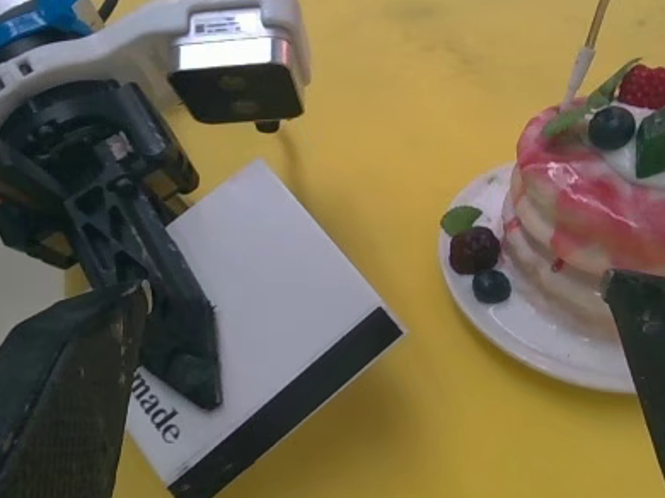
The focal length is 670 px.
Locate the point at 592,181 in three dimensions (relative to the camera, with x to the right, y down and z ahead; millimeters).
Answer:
(84, -22, 213)

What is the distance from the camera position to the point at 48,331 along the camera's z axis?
0.077 metres

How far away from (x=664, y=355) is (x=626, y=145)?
143 millimetres

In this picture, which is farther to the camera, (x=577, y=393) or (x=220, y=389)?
(x=577, y=393)

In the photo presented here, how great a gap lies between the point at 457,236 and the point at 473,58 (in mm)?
165

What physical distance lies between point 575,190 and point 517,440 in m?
0.087

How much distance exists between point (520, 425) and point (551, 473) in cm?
1.9

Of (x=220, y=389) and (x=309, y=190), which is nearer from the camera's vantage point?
(x=220, y=389)

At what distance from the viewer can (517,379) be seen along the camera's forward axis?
0.244 m

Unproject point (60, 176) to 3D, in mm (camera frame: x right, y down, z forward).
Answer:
(-84, -23, 202)

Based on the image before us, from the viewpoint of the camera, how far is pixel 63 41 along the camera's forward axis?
20.6cm

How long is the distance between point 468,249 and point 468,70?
16.0 cm

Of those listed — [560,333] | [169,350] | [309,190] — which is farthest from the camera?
[309,190]

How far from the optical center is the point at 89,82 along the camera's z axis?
208 mm

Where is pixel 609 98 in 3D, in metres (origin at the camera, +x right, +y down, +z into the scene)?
(0.096, -0.052, 0.227)

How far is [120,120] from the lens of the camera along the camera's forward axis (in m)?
0.204

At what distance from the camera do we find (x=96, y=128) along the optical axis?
20.5 centimetres

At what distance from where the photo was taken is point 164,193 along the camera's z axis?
21.7 centimetres

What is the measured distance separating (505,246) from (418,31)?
8.18 inches

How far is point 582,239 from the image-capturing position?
0.218m

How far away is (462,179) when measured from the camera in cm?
31.5

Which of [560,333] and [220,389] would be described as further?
[560,333]

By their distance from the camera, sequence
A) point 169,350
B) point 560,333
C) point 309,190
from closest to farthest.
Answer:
point 169,350, point 560,333, point 309,190
